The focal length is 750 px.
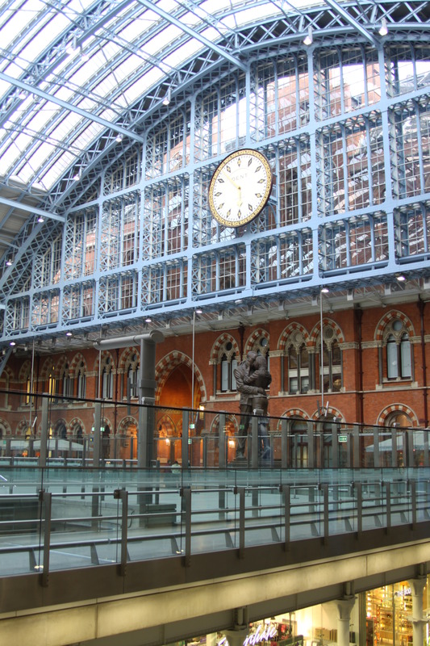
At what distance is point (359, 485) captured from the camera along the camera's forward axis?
12.5 m

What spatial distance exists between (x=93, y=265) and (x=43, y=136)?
860cm

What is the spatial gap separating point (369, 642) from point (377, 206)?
73.8 feet

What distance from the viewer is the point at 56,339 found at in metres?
50.7

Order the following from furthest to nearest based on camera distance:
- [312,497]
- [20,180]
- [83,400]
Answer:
[20,180] → [312,497] → [83,400]

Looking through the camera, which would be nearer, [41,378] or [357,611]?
[357,611]

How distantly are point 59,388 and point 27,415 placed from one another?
154ft

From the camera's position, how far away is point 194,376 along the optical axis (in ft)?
144

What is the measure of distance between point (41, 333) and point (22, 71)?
17.2m

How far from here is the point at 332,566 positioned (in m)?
11.4

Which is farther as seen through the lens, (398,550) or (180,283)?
(180,283)

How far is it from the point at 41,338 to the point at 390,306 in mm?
25483

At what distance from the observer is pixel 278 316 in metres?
39.3

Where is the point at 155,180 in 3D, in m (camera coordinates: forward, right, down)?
(44.16, -3.52, -8.39)

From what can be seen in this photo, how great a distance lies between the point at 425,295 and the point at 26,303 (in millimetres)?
29562

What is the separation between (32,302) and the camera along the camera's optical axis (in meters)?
51.2

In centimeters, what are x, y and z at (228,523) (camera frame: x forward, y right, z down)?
(973, 18, 260)

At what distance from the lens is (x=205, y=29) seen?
38844 millimetres

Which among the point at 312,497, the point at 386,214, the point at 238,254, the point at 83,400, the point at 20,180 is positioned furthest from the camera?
the point at 20,180

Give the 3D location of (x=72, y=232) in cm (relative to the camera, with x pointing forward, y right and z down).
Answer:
(4984, -950, -604)

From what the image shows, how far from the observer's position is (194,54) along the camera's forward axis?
40781 millimetres

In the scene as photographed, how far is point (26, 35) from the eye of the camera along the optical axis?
37.0 metres

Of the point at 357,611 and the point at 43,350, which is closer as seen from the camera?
the point at 357,611
